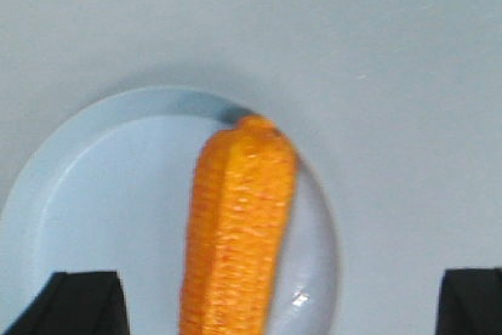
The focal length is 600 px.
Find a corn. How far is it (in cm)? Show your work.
Position in the image: (245, 165)
Edges: (186, 254), (274, 271)
Size in the image = √((274 − 186)² + (271 − 254)²) = 90 px
Real size ≈ 4.2 cm
Depth = focal length × real size ÷ size in the image = 600 × 4.2 ÷ 90 = 28.0 cm
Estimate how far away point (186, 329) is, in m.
0.275
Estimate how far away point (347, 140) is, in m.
0.298
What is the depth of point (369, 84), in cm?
29.6
